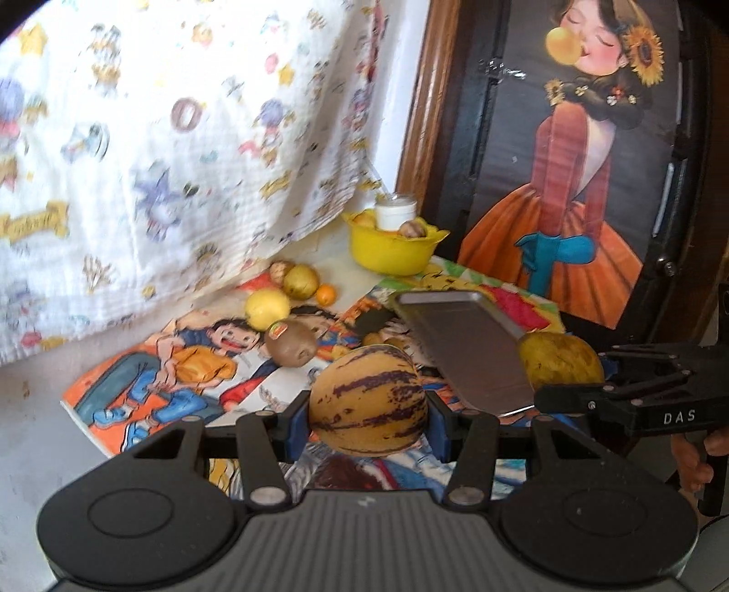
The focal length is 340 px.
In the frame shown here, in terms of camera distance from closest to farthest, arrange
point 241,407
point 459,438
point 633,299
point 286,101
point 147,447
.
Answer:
point 147,447 < point 459,438 < point 241,407 < point 286,101 < point 633,299

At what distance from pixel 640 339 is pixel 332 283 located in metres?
1.042

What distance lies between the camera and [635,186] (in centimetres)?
71.0

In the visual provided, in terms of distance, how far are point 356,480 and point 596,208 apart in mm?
984

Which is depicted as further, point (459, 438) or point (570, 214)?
point (570, 214)

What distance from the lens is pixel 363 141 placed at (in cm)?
68.4

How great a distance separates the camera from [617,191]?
2.439 ft

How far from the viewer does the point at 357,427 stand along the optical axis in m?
0.119

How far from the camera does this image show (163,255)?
27.7 centimetres

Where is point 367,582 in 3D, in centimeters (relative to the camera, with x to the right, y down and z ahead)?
(0.0, 3.9, 3.9)

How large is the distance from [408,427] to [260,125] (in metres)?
0.360

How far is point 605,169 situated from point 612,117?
0.555 ft

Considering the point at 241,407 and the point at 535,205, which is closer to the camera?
the point at 241,407

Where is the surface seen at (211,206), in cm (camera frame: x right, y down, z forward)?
(-16.2, -11.6, 31.3)

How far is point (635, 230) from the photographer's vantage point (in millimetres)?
763

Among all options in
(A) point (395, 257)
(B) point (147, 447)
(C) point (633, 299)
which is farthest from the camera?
(C) point (633, 299)

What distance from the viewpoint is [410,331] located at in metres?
0.486

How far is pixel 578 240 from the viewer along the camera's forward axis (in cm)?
84.9

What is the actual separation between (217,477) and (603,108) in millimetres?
1162

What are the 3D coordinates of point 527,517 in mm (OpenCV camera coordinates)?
(30, 37, 49)

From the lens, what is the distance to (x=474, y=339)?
0.503m

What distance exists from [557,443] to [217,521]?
0.088m

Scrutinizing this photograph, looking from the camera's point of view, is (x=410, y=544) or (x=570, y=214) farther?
(x=570, y=214)
